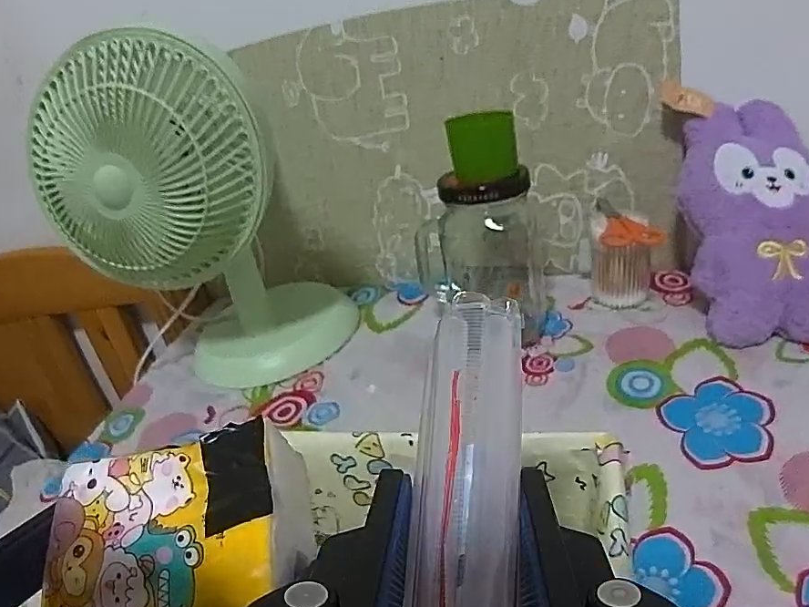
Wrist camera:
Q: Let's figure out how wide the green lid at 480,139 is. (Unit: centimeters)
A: I'd estimate 4.9 centimeters.
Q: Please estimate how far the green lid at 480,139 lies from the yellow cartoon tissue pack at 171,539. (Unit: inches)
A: approx 13.5 inches
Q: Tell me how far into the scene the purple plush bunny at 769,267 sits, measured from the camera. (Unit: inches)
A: Roughly 15.1 inches from the viewpoint.
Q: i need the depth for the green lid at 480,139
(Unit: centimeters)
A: Close to 38.5 centimeters.
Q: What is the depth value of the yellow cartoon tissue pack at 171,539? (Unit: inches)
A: Somewhere near 4.4 inches.
